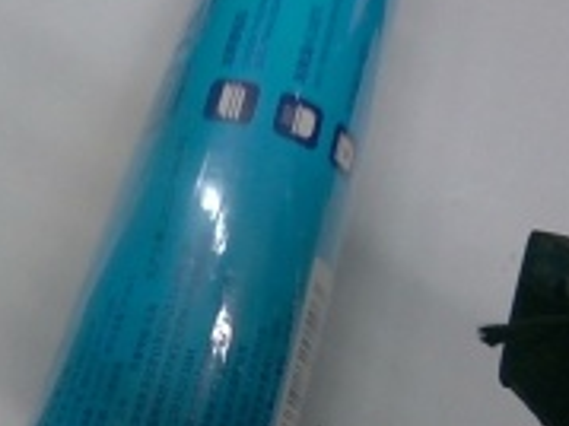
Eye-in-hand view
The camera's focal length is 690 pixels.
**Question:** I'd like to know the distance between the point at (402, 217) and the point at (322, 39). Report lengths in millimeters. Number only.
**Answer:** 71

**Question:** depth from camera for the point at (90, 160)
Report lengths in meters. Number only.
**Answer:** 0.216

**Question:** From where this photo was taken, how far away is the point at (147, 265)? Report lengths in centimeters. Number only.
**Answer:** 14.9

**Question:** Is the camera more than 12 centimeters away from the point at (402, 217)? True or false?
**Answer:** True.

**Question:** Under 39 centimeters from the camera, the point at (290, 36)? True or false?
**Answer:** True.

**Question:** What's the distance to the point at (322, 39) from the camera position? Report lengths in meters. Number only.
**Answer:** 0.182

